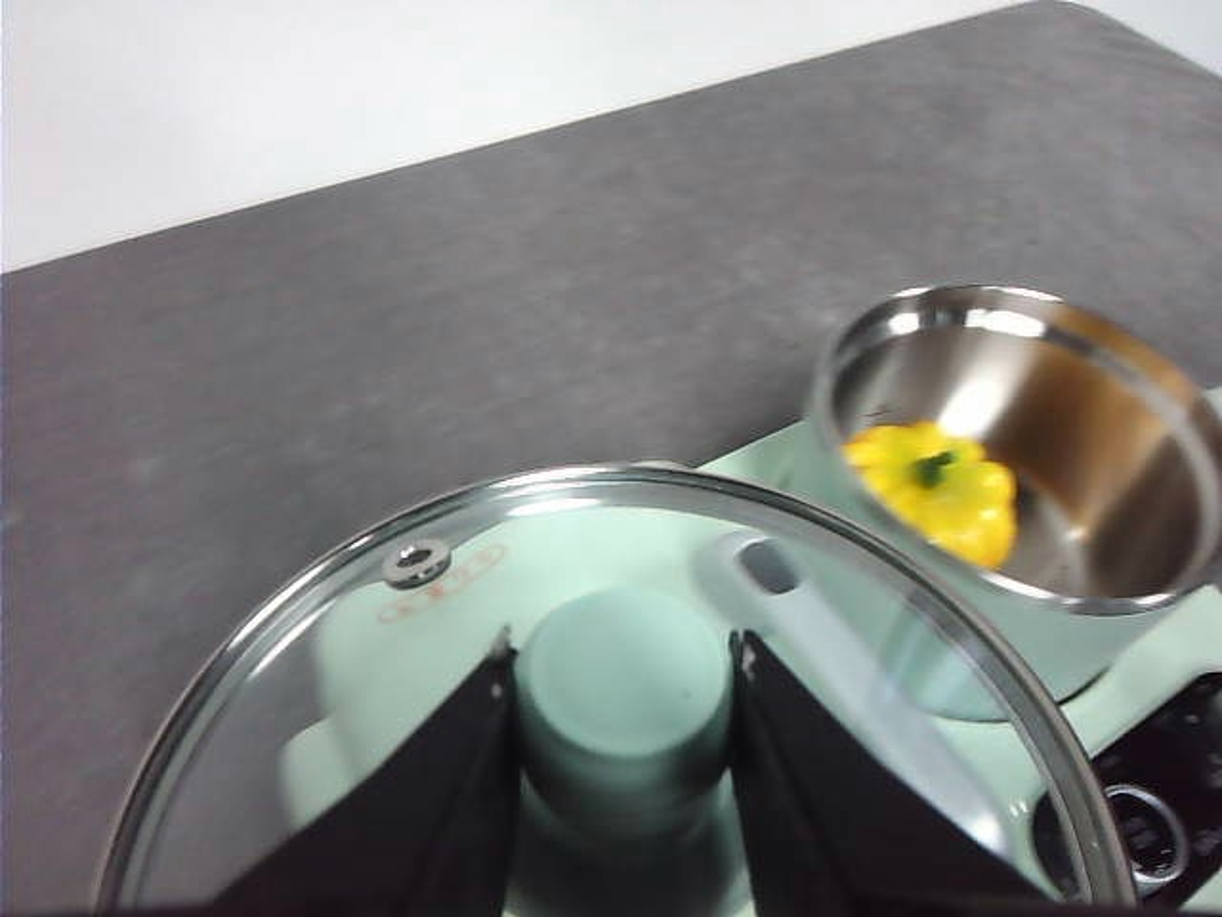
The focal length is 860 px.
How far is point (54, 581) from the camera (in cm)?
41.2
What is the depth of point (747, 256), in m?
0.608
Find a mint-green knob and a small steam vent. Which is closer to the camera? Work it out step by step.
Mint-green knob: at (625, 690), depth ≈ 10.7 cm
Small steam vent: at (417, 562), depth ≈ 17.4 cm
Compare the depths: 10.7 < 17.4
Closer to the camera: mint-green knob
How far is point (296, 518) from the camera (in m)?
0.444
